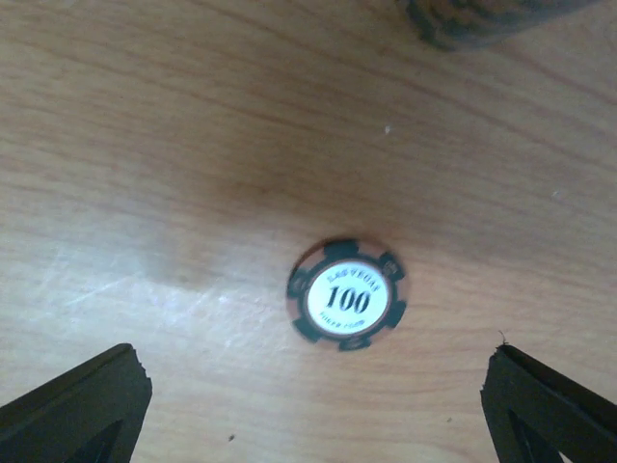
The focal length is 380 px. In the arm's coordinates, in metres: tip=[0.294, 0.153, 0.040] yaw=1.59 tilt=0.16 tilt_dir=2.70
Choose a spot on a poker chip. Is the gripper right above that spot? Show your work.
Poker chip: pixel (348, 286)
Spot straight below the gripper: (307, 308)
Error right in the picture ≈ 0.013 m
Error up in the picture ≈ 0.007 m
Picture right, in the arm's axes = (cos(yaw), sin(yaw)) = (cos(1.59), sin(1.59)) = (-0.019, 1.000)
Picture up, in the arm's axes = (-sin(yaw), cos(yaw)) = (-1.000, -0.019)
Move = error right × picture right + error up × picture up = 0.013 × (-0.019, 1.000) + 0.007 × (-1.000, -0.019) = (-0.007, 0.013) m
Target = tip + move = (0.294, 0.153) + (-0.007, 0.013) = (0.287, 0.166) m
Distance to move = √((-0.007)² + 0.013²) = 0.015 m
Lined up (within 0.02 m)? 0.015 < 0.02, so yes
